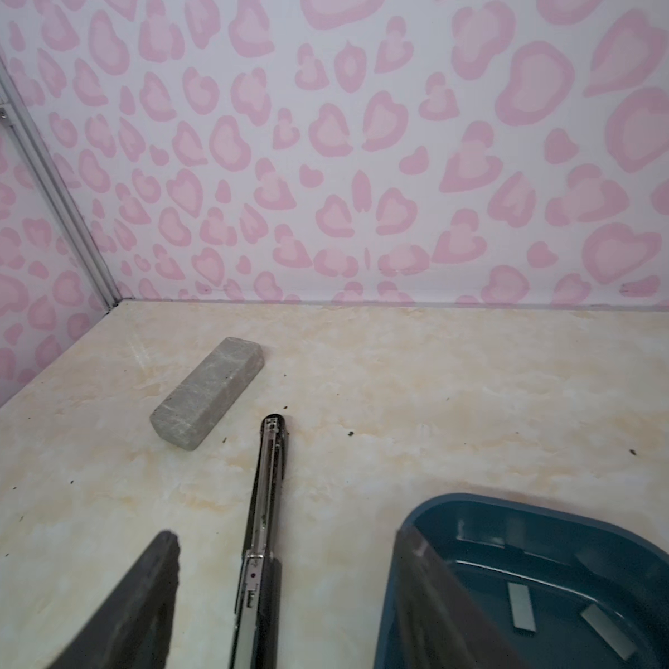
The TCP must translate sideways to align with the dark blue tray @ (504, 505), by 6.0 inches to the right.
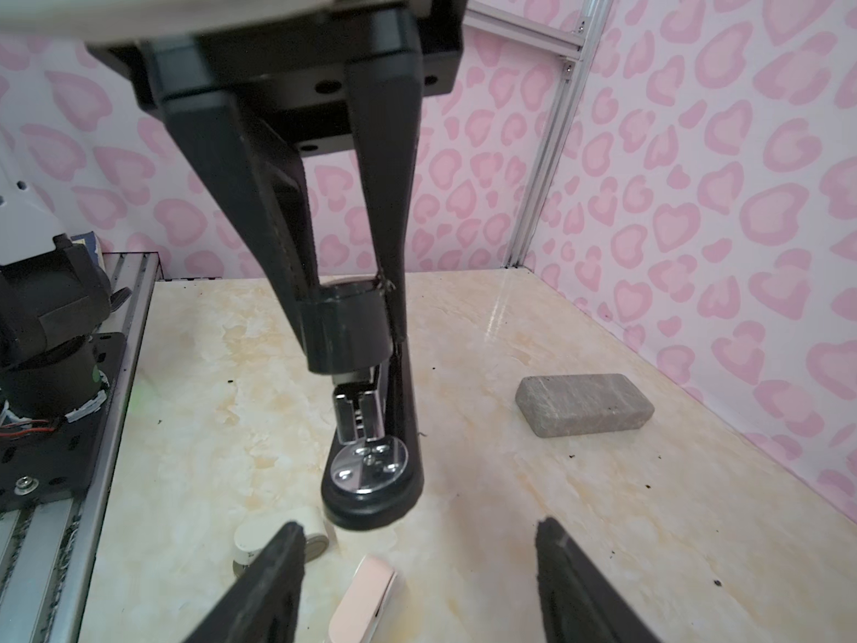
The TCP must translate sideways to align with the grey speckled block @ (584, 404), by 7.9 inches to the right.
